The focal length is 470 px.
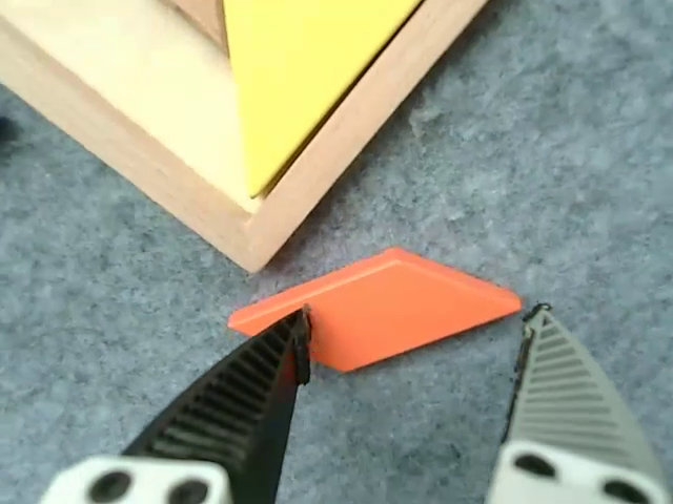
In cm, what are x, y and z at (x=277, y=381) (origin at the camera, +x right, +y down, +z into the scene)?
(-1.3, 2.7, 10.0)

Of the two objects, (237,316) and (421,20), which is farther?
(237,316)

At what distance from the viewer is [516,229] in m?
0.12

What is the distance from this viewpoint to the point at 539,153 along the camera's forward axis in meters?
0.12

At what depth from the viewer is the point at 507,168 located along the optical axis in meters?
0.12

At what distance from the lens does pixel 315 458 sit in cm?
14.4

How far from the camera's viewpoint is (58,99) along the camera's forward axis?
0.11 meters

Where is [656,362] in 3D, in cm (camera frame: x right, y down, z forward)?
(8.7, 3.0, 12.9)

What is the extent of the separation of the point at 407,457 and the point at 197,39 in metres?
0.13

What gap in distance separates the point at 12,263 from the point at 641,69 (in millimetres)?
166

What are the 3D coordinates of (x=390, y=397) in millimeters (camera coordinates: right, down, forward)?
(16, 41, 136)

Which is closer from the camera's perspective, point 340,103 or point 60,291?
point 340,103

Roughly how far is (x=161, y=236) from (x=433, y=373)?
0.08 meters

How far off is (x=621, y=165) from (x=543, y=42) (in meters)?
0.04

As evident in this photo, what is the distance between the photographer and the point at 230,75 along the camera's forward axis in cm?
11.0

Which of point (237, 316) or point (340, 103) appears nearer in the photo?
point (340, 103)

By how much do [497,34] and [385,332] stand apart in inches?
2.94

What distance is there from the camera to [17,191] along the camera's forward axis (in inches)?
4.88

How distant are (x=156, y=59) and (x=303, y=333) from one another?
0.237 feet

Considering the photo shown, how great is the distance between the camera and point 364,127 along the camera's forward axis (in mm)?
107

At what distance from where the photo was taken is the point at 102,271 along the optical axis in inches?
5.10
